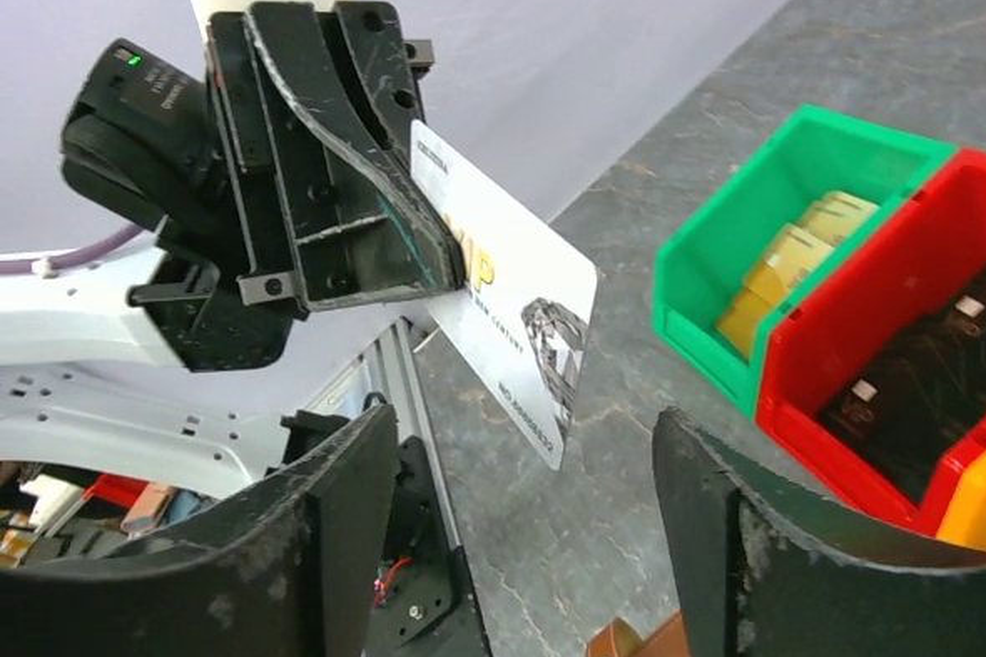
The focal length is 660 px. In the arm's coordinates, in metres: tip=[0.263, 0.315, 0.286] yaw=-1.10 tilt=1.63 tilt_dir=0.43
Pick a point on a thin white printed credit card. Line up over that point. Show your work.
Thin white printed credit card: at (518, 341)
Going straight down, the gripper lands at: (534, 430)
Offset right in the image ≈ 0.004 m
Offset up in the image ≈ 0.017 m
Image right, in the arm's axes = (cos(yaw), sin(yaw)) = (cos(-1.10), sin(-1.10)) = (0.454, -0.891)
Image up, in the arm's axes = (-sin(yaw), cos(yaw)) = (0.891, 0.454)
Move = offset right * image right + offset up * image up = 0.004 * (0.454, -0.891) + 0.017 * (0.891, 0.454) = (0.017, 0.004) m
Target = tip + move = (0.263, 0.315) + (0.017, 0.004) = (0.280, 0.319) m
Length of the move = sqrt(0.017^2 + 0.004^2) = 0.017 m
Lined up already (within 0.02 m)? 0.017 < 0.02, so yes
